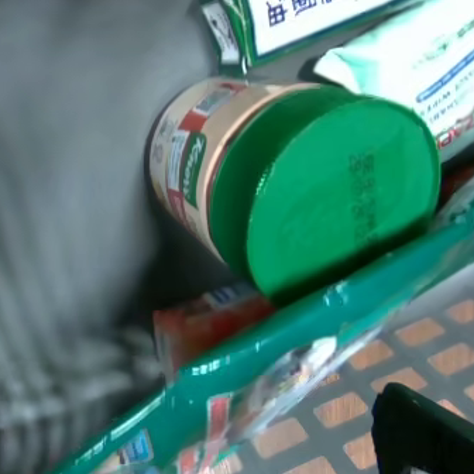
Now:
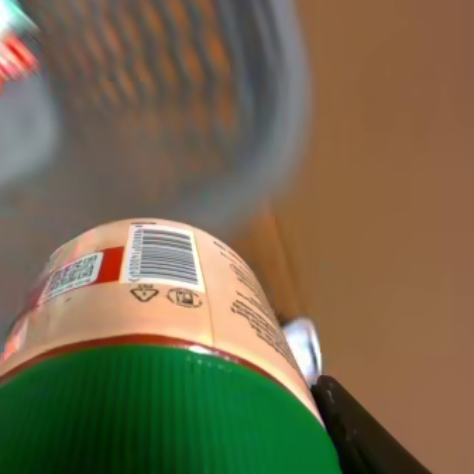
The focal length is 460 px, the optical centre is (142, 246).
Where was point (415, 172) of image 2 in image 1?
out of view
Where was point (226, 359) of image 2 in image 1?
moved
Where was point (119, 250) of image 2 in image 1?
moved
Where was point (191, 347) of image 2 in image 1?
moved
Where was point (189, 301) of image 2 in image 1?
moved
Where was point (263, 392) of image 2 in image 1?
on the gripper
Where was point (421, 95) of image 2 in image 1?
out of view
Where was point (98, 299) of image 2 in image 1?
moved
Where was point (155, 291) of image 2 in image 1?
moved
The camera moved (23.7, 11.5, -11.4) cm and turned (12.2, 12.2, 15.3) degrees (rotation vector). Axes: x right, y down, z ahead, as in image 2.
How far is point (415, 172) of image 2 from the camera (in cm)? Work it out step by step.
Same point in image 1: out of view, so can't triangulate
Depth by eye ≈ 47.8 cm
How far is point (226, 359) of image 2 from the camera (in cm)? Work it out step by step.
Same point in image 1: it moved, so can't triangulate
Depth by eye ≈ 6.8 cm
